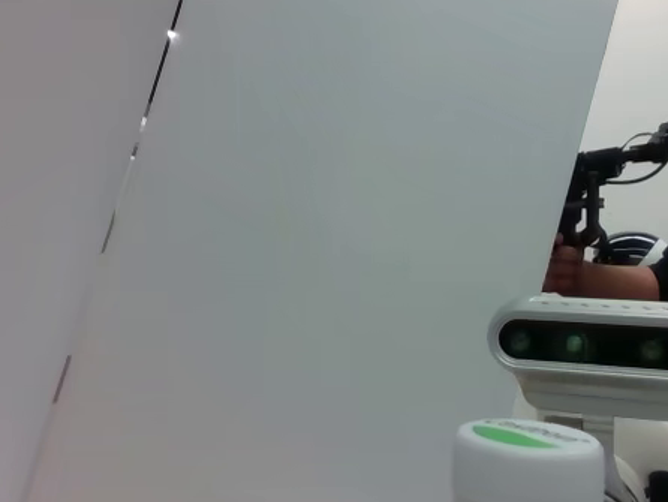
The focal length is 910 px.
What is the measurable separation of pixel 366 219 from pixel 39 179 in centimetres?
28.4

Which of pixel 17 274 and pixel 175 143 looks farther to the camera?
pixel 175 143

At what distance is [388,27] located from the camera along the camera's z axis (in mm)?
827

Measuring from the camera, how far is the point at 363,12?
0.830 metres

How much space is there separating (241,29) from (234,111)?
0.252 feet

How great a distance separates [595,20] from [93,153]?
45.5 cm

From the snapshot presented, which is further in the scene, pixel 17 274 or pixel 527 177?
pixel 527 177

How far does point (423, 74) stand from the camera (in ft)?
2.701

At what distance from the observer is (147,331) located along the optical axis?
2.711ft

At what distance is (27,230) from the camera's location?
0.684 m

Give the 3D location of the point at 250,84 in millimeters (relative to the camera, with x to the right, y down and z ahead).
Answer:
(-76, -153, 832)

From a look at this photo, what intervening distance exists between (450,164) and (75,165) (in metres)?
0.322

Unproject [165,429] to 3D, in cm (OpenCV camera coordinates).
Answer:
(-14.9, 15.8, 82.0)

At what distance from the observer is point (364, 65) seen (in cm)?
82.7

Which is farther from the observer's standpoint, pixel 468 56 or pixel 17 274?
pixel 468 56

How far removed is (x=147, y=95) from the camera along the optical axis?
825 millimetres

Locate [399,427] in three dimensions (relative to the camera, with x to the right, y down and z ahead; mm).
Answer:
(57, 155, 806)

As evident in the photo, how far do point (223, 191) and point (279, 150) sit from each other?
62 mm

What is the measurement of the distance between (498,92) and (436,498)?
36.3cm

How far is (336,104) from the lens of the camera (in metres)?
0.827

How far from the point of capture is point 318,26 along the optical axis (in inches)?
32.74
